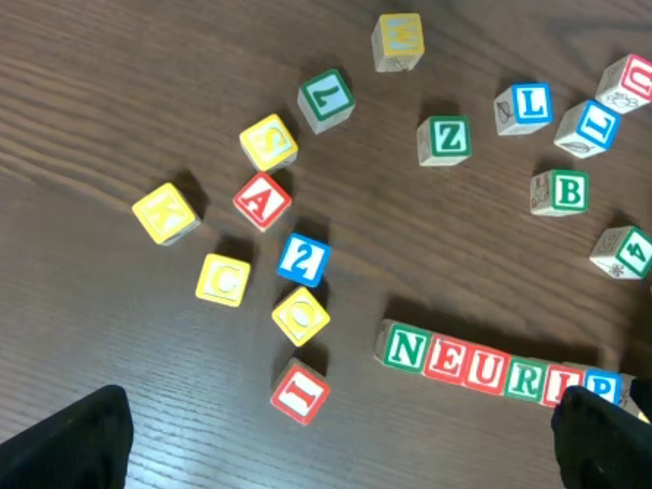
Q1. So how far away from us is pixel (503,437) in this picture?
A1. 36.3cm

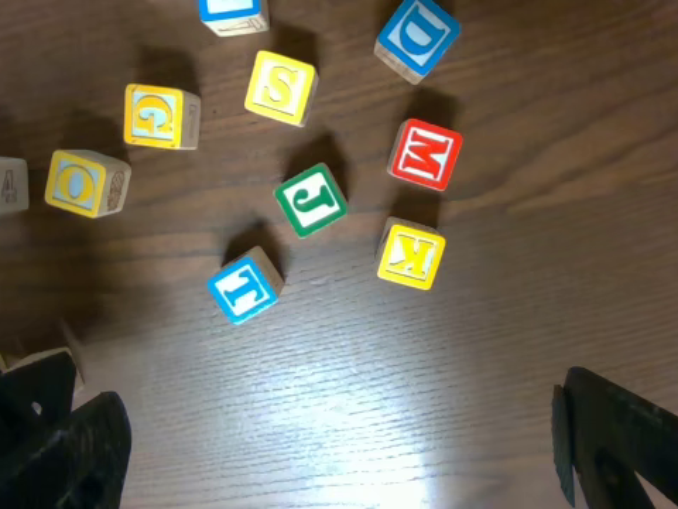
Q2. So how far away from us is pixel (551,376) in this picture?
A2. 29.0cm

